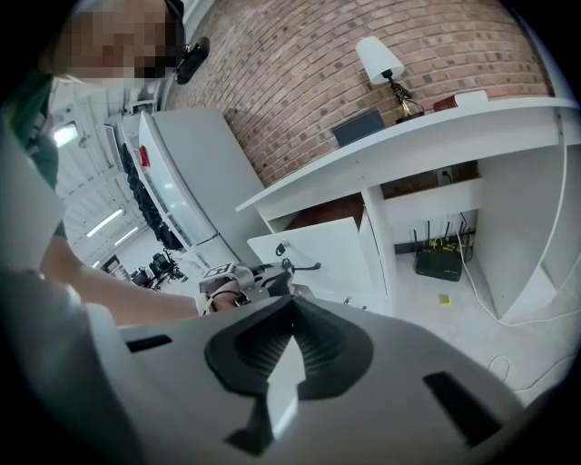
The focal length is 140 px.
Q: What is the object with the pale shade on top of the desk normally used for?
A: It is a lamp, which is normally used to provide light.
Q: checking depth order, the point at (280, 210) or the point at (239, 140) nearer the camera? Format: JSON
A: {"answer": "point at (280, 210)"}
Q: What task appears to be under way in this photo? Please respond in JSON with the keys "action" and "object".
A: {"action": "opening or closing", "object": "desk drawer"}
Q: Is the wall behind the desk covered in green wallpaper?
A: No, the wall behind the desk has a brick surface.
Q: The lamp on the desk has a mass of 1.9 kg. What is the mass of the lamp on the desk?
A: The mass of the lamp is 1.9 kg.
